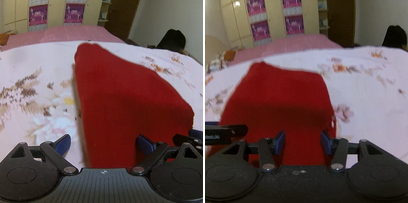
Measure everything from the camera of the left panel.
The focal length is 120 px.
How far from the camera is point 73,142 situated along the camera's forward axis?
155mm

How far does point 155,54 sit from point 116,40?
930 millimetres

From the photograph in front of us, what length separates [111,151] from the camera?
11.8cm

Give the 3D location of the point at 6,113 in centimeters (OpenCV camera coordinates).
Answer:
(-17.8, 1.9, 16.4)

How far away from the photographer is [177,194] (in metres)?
0.032

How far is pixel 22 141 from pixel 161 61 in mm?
547

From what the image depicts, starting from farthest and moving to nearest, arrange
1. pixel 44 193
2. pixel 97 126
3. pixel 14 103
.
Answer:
pixel 14 103 → pixel 97 126 → pixel 44 193

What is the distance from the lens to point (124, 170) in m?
0.060

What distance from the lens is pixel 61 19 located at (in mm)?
1850

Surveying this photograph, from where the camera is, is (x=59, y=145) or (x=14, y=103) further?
(x=14, y=103)

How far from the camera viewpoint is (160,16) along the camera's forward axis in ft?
6.365

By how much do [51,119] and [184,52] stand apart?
215.2cm

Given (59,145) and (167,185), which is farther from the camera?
(59,145)

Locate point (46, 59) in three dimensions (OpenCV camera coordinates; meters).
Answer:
(-0.158, -0.121, 0.292)

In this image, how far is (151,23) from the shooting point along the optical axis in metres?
2.286

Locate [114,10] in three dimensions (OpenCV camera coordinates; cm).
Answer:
(31.7, -240.4, 235.8)

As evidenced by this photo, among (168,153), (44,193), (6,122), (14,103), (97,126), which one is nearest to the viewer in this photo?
(44,193)

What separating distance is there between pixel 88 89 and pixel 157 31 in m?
2.977

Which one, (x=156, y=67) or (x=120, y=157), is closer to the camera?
(x=120, y=157)

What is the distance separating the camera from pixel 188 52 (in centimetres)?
162.1

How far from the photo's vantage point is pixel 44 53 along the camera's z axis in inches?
12.39

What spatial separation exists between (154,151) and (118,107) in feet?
0.258

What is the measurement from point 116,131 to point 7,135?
0.561 feet
